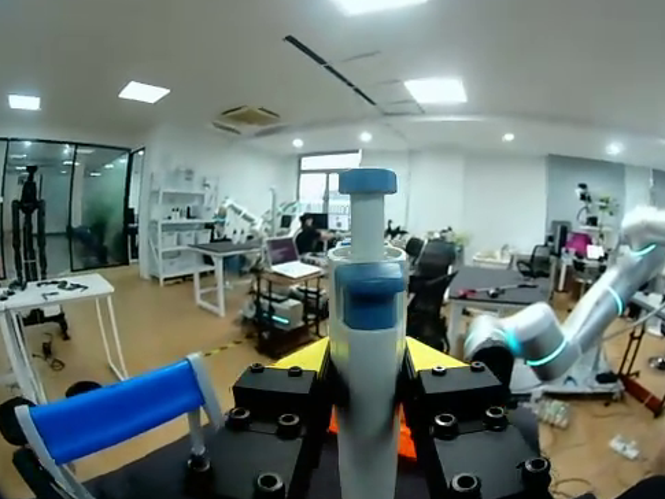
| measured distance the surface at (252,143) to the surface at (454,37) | 4.52 m |
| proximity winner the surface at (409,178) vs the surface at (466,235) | The surface at (466,235) |
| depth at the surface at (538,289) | 1.74 m |
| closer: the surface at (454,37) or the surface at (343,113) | The surface at (454,37) |
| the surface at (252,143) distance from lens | 5.39 m |
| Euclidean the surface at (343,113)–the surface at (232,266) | 3.07 m |
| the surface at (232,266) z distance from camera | 4.83 m |
